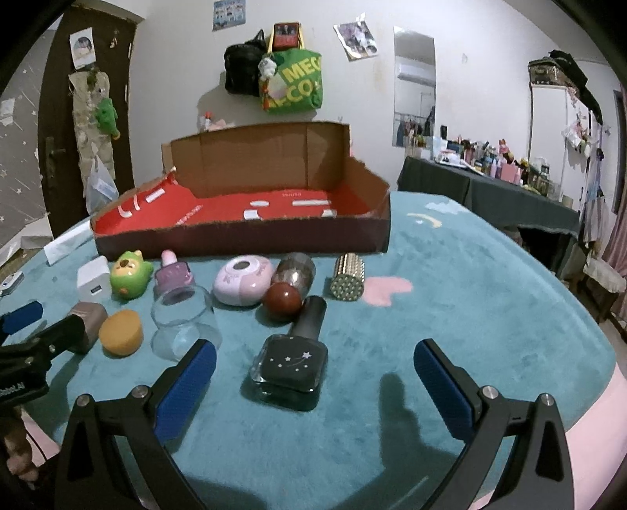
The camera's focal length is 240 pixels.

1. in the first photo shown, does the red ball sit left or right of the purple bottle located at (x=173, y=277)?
right
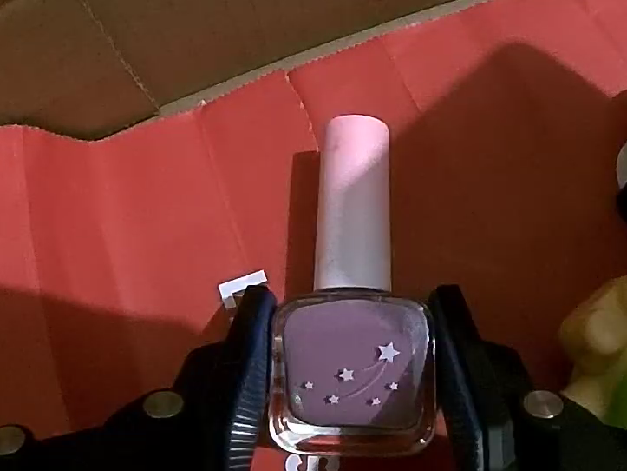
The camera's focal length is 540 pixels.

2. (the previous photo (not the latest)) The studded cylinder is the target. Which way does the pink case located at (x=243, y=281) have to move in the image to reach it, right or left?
right
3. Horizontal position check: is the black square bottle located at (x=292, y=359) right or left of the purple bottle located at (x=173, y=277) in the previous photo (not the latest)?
right
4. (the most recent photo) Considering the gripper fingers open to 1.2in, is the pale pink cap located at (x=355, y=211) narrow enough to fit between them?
Yes
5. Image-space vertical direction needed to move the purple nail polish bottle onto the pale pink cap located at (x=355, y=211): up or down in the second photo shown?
up
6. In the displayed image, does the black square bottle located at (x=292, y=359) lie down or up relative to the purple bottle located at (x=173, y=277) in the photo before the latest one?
down
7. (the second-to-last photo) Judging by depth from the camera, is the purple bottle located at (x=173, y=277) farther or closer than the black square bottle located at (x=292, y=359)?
farther
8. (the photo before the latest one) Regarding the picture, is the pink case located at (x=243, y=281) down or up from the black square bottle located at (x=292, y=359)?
up
